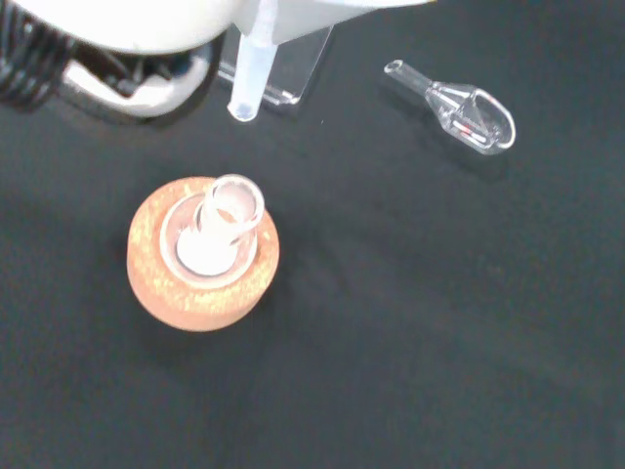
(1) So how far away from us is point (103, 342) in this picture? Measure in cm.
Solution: 30.8
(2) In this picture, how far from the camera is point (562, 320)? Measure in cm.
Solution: 40.2
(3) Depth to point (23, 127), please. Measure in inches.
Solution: 13.4
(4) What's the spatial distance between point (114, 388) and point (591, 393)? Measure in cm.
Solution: 29.1
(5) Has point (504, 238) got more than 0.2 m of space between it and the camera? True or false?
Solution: True.
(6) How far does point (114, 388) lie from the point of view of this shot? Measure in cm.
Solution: 30.1
